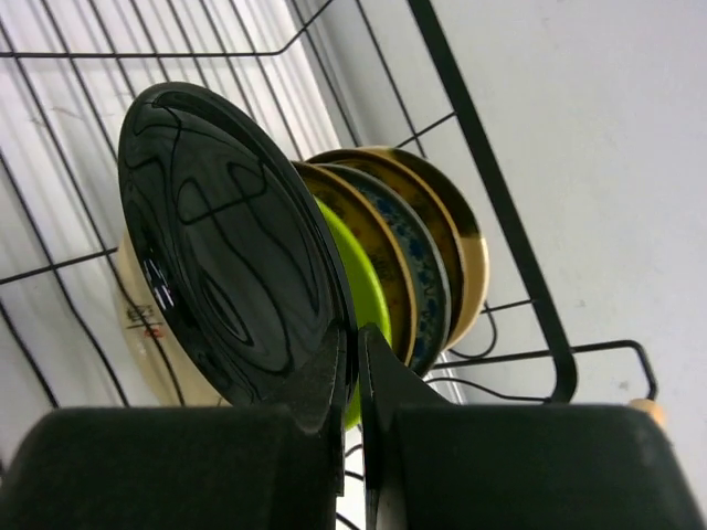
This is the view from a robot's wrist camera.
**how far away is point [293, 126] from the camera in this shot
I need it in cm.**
37.5 cm

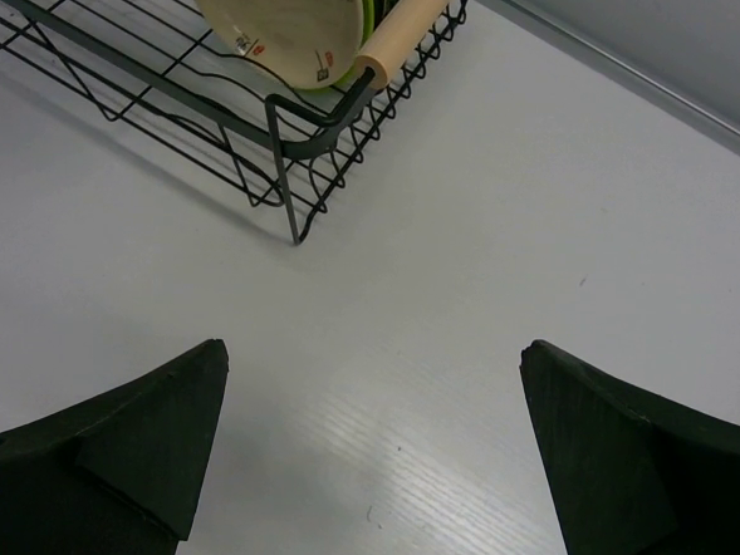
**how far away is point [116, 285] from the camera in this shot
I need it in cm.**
36.3 cm

